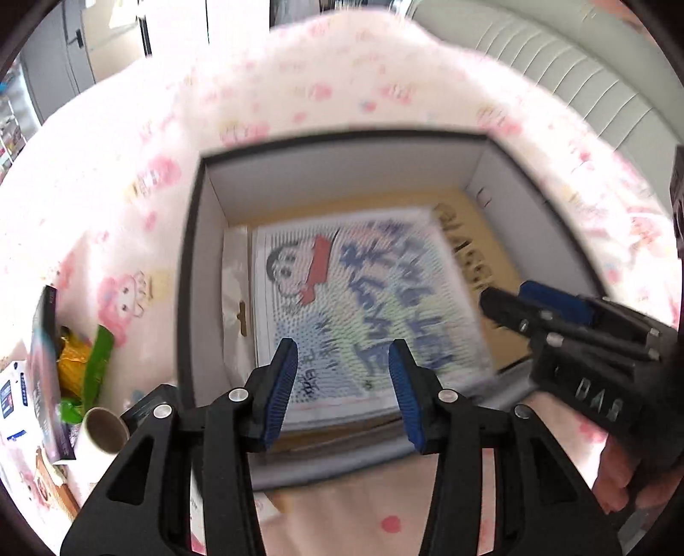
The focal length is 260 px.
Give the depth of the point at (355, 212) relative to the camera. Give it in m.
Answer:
About 0.243 m.
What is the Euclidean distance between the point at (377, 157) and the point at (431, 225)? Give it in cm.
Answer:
They're about 8.8 cm apart.
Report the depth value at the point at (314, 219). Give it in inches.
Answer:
Somewhere near 9.4 in.
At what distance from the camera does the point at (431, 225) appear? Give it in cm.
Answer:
Depth: 24.2 cm.
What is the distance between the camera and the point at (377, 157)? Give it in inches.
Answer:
I'd estimate 9.7 in.
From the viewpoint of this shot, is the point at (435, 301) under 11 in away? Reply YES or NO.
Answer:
YES
